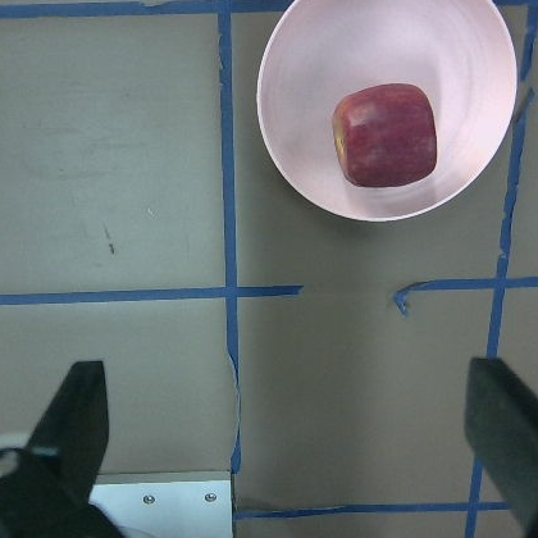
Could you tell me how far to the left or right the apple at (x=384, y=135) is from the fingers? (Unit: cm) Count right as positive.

7.9

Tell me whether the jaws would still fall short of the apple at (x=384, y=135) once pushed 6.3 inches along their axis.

yes

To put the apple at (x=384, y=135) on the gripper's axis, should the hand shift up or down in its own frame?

up

